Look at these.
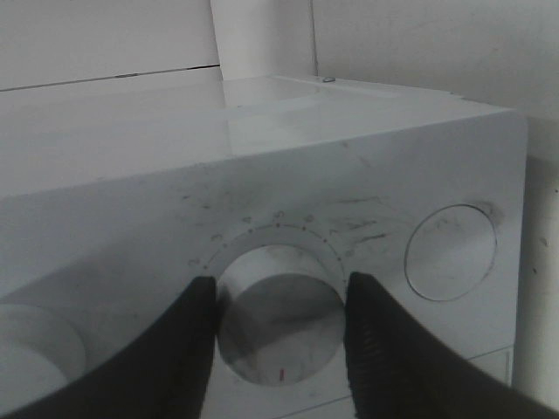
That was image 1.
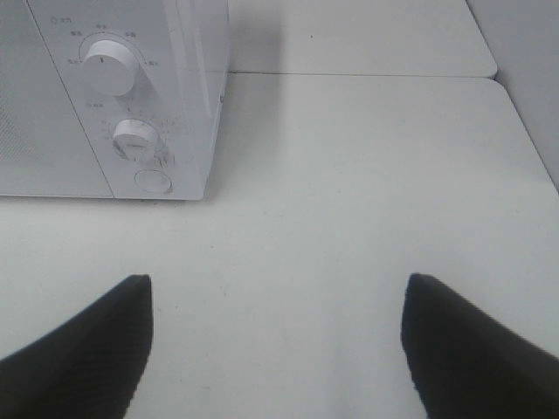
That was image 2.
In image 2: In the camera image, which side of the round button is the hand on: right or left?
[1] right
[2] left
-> 1
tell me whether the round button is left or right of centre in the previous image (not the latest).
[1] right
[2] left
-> 1
